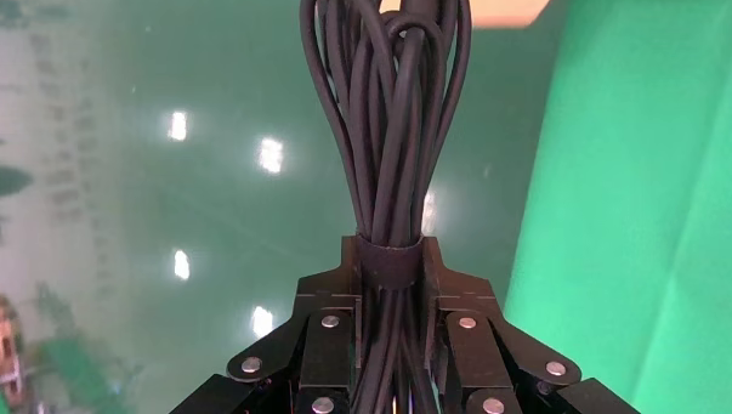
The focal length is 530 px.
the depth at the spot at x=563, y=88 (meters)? 0.405 meters
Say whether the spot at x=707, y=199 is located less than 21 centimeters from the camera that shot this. no
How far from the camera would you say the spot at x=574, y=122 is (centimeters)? 40.3 centimeters
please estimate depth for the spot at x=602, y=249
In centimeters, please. 40.4 centimeters
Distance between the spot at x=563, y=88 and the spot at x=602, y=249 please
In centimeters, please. 12.6 centimeters
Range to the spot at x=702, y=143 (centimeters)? 34.8 centimeters
